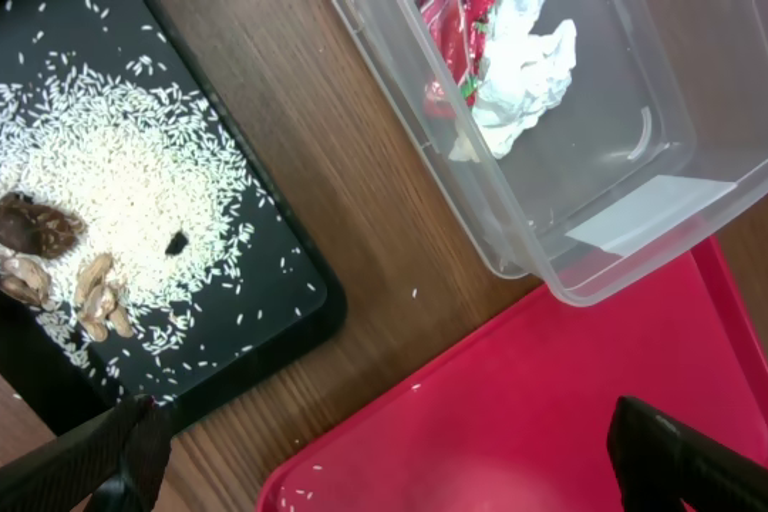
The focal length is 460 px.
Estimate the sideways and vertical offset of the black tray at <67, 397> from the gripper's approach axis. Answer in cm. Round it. Move 21 cm to the left and 14 cm down.
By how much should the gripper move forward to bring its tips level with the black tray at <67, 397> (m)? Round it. I'd say 0.15 m.
